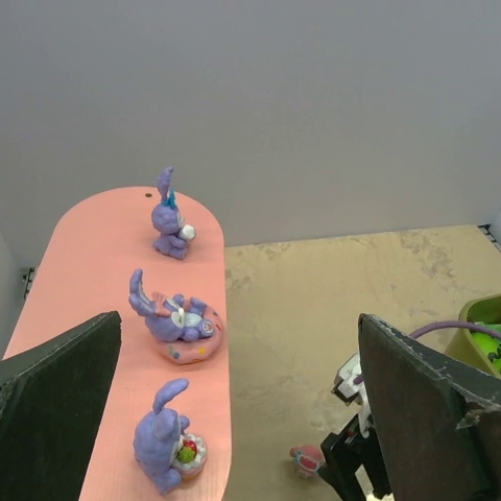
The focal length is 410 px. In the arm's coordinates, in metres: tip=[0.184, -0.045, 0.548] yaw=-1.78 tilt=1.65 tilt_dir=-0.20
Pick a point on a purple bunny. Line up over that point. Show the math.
Purple bunny: at (175, 237)
Spot straight below the gripper: (227, 487)
Offset right in the picture ≈ -0.064 m
Offset up in the picture ≈ 0.216 m
Picture right, in the arm's axes = (cos(yaw), sin(yaw)) = (cos(-1.78), sin(-1.78)) = (-0.208, -0.978)
Picture up, in the arm's axes = (-sin(yaw), cos(yaw)) = (0.978, -0.208)
Move = offset right × picture right + offset up × picture up = -0.064 × (-0.208, -0.978) + 0.216 × (0.978, -0.208) = (0.225, 0.018) m
New position = tip + move = (0.184, -0.045) + (0.225, 0.018) = (0.409, -0.027) m
Distance to move = √(0.225² + 0.018²) = 0.226 m
Lined up already (within 0.02 m)? 0.226 ≥ 0.02, so no
